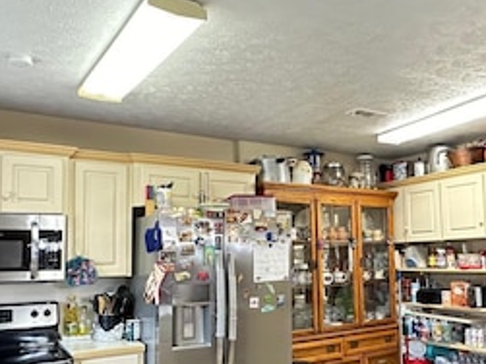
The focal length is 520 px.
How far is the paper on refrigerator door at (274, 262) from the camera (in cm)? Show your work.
Endpoints: (271, 243), (271, 282)
True size ≈ 26.7 cm
Apparent size = 282 - 243 = 39 px
Distance = focal length × true size / apparent size = 520 × 26.7 / 39 = 356.0 cm
